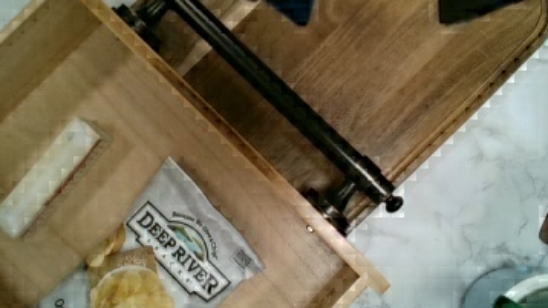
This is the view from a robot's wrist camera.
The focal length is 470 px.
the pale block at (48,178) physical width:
2.9 centimetres
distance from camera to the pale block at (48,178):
41.6 centimetres
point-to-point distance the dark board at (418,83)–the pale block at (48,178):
35.0 centimetres
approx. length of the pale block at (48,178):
11.6 centimetres
